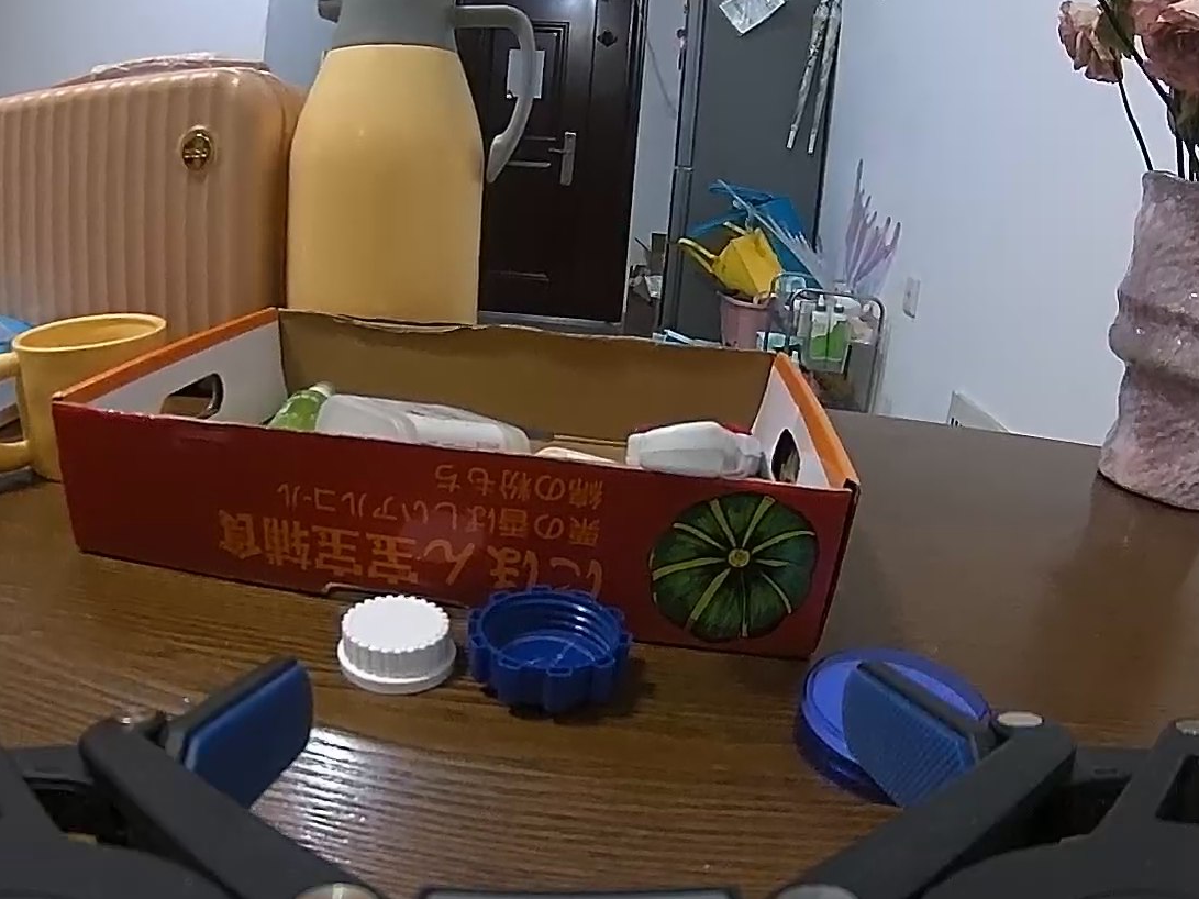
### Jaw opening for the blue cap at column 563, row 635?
Approximately 5.2 cm.

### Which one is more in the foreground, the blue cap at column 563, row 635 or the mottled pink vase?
The blue cap, by the look of it.

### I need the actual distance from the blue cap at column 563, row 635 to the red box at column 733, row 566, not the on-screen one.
It comes to 6.4 cm.

